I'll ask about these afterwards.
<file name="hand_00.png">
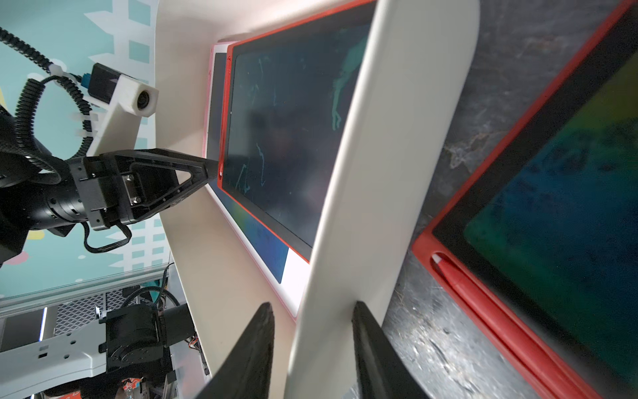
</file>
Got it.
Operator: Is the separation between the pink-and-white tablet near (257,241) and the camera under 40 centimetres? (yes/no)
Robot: yes
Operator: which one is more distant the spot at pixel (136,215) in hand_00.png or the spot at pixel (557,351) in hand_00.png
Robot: the spot at pixel (136,215) in hand_00.png
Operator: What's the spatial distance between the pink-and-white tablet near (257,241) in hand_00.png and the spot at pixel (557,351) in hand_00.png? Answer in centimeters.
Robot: 21.0 centimetres
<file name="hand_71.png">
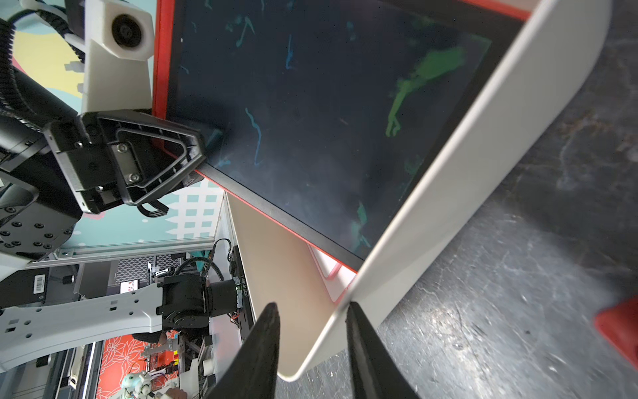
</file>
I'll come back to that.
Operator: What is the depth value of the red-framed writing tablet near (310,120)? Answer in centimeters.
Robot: 12.1 centimetres
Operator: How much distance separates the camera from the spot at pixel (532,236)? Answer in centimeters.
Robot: 10.1 centimetres
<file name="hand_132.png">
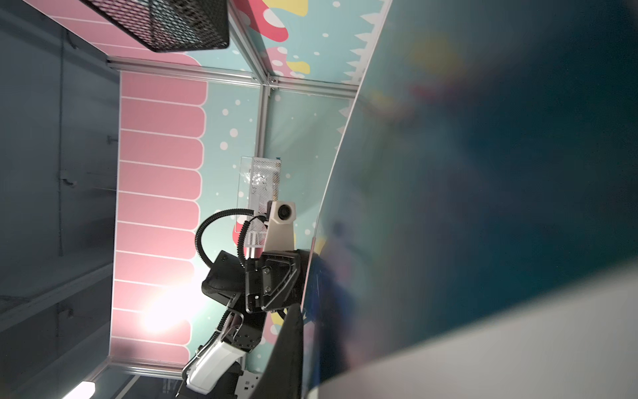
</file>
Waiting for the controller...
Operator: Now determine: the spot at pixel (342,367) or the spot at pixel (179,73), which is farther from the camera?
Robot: the spot at pixel (179,73)
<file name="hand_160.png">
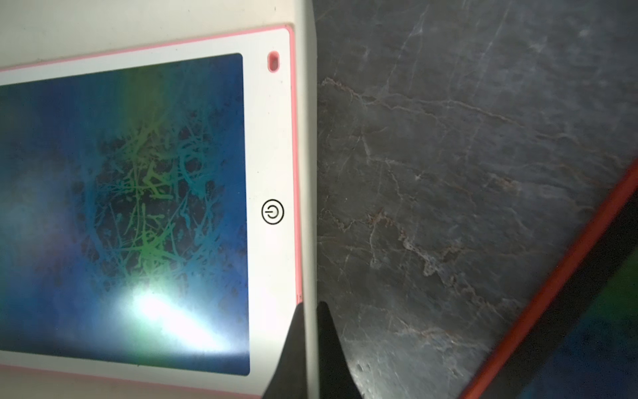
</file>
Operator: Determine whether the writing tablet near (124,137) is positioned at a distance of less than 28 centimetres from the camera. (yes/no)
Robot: yes
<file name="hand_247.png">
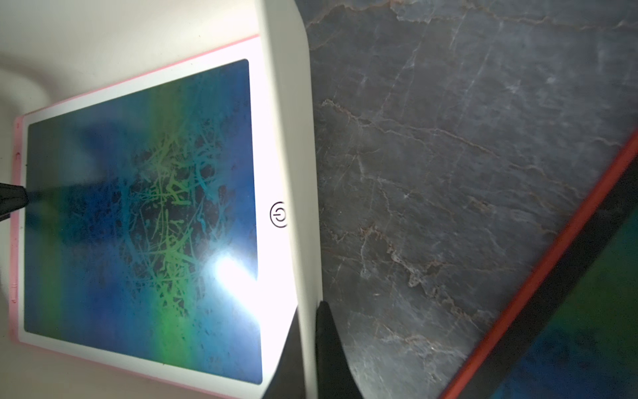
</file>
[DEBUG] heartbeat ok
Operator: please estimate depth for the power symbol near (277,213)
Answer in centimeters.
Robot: 12.7 centimetres
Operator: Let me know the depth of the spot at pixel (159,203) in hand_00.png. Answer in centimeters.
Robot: 23.8 centimetres
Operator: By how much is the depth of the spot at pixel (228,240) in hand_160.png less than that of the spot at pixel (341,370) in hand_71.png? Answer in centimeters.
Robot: 8.3 centimetres
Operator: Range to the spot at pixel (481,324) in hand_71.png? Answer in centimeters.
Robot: 11.7 centimetres
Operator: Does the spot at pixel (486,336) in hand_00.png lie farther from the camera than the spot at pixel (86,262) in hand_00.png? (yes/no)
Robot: no
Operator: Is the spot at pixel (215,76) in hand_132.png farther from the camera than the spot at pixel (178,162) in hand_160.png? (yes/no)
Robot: yes
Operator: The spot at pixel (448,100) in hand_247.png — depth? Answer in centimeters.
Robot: 11.8 centimetres
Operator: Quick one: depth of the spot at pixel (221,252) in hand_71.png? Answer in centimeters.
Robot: 67.6 centimetres
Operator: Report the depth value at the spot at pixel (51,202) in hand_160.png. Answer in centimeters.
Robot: 15.0 centimetres
